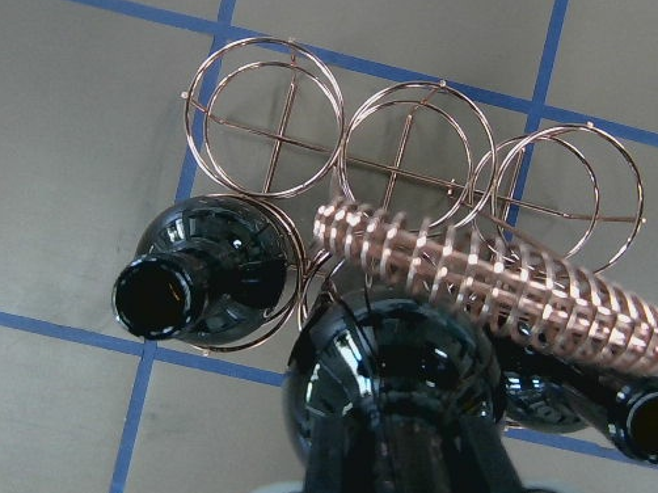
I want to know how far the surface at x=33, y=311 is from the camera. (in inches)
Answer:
17.8 inches.
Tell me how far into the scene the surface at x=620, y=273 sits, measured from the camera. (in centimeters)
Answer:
44.4 centimeters.
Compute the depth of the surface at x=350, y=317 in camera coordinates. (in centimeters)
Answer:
19.6 centimeters.
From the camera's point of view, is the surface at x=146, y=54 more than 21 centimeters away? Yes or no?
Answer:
Yes.
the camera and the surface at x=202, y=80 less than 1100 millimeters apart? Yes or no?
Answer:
Yes.
